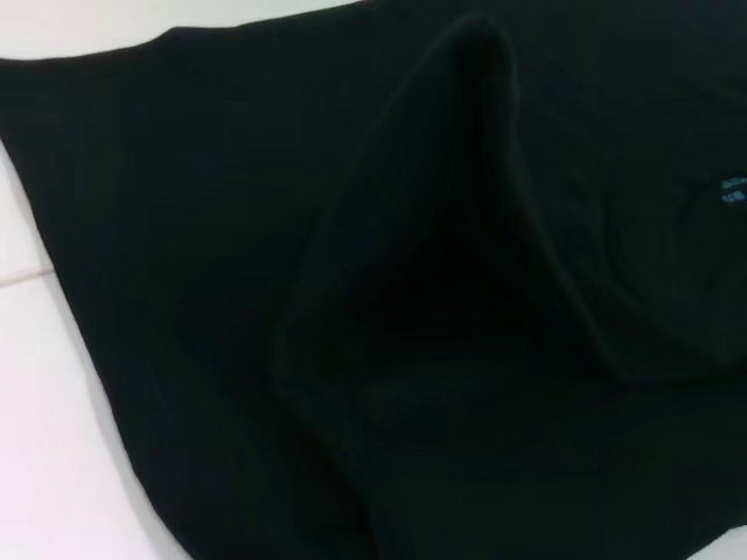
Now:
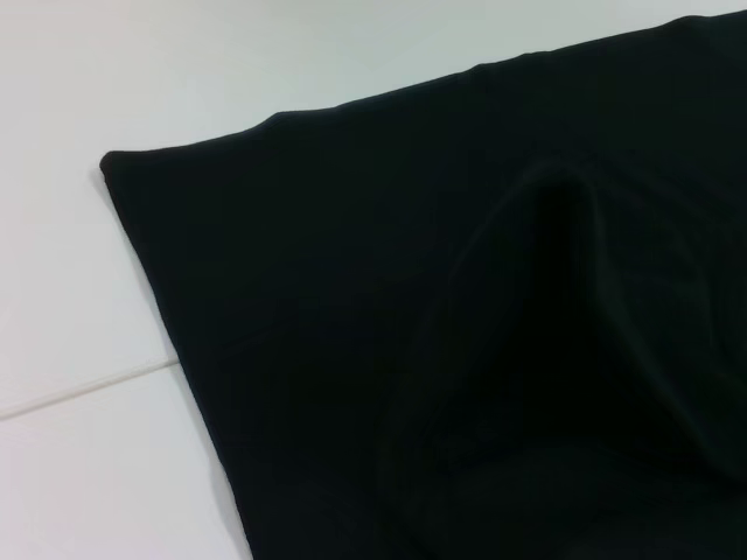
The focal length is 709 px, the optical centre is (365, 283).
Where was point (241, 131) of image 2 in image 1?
[134, 45]
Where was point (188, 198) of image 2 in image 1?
[72, 110]
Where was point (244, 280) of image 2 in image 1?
[129, 192]
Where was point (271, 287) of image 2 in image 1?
[158, 199]
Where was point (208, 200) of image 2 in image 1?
[94, 111]
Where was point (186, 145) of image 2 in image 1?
[72, 56]
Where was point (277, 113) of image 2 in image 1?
[173, 28]
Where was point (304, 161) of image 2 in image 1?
[200, 77]
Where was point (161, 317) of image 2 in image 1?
[37, 227]
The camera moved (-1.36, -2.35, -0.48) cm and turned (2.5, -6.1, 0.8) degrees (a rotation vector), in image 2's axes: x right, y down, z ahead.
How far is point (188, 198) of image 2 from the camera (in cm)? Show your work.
Match in image 1: (72, 110)
Lens distortion: small
Without the rotation = (72, 110) rotated by (-2.5, 6.1, -0.8) degrees = (157, 152)
Parallax in y = 152 - 198 = -46 px
Pixels from centre = 152 - 283 = -131 px
Depth = (focal length * move down - pixels from centre * move ahead) / parallax = (709 * (-2.35) - (-131) * (-0.48)) / (-46) = (-1666.15 - 62.88) / (-46) = -1729.03 / (-46) = 37.6 cm
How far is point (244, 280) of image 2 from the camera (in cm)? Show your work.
Match in image 1: (129, 192)
Lens distortion: small
Without the rotation = (129, 192) rotated by (-2.5, 6.1, -0.8) degrees = (210, 228)
Parallax in y = 228 - 280 = -52 px
Pixels from centre = 228 - 283 = -55 px
Depth = (focal length * move down - pixels from centre * move ahead) / parallax = (709 * (-2.35) - (-55) * (-0.48)) / (-52) = (-1666.15 - 26.4) / (-52) = -1692.55 / (-52) = 32.5 cm
